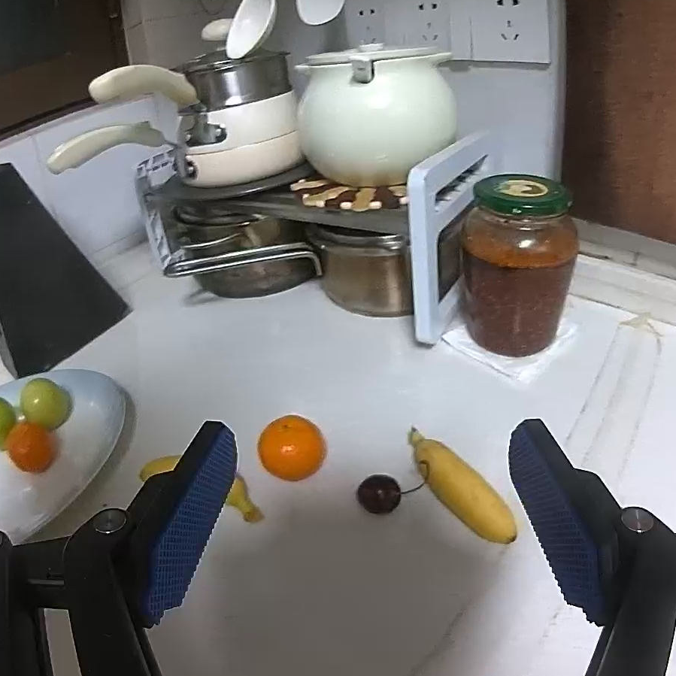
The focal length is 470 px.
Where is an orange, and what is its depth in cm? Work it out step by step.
Location: (291, 448)
Edge pixels: (278, 419), (305, 478)
Span in the image = √((305 − 278)² + (478 − 419)²) = 65 px
Real span ≈ 4.5 cm
Distance = focal length × real span / span in the image = 470 × 4.5 / 65 = 32.5 cm
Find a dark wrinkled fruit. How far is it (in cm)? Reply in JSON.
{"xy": [379, 492], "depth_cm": 27.4}
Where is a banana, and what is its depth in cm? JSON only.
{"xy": [454, 482], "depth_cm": 27.1}
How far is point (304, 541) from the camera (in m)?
0.268
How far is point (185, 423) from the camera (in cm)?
36.6
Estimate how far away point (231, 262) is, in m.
0.469
